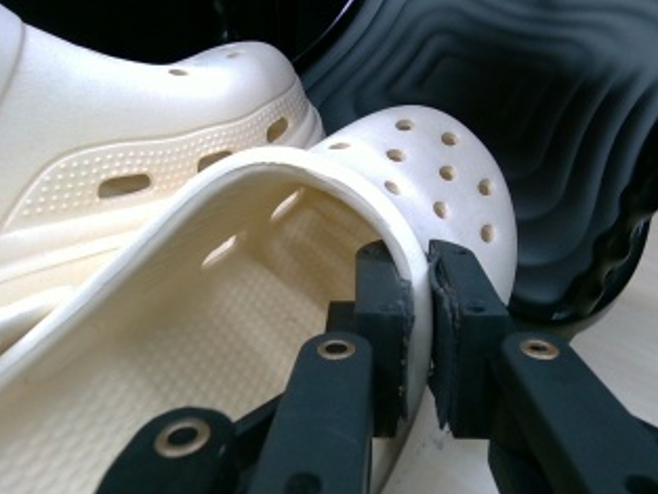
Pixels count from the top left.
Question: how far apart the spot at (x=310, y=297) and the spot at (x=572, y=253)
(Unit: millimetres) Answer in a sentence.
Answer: The distance of the spot at (x=310, y=297) from the spot at (x=572, y=253) is about 159 millimeters.

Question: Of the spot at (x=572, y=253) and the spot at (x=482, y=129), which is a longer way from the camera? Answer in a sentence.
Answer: Of the pair the spot at (x=572, y=253) and the spot at (x=482, y=129), the one farther out is the spot at (x=482, y=129).

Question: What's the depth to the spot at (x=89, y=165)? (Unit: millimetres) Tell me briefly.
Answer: The spot at (x=89, y=165) is at a depth of 134 millimeters.

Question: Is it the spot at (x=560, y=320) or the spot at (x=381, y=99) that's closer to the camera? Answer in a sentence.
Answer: The nearer to the camera, of the spot at (x=560, y=320) and the spot at (x=381, y=99), is the spot at (x=560, y=320).

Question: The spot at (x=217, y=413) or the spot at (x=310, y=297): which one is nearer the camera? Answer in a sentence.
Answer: Comparing the spot at (x=217, y=413) with the spot at (x=310, y=297), the nearer to the camera is the spot at (x=217, y=413).

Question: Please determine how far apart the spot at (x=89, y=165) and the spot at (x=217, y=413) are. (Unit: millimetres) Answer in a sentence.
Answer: Measured point to point, the spot at (x=89, y=165) and the spot at (x=217, y=413) are 99 millimeters apart.

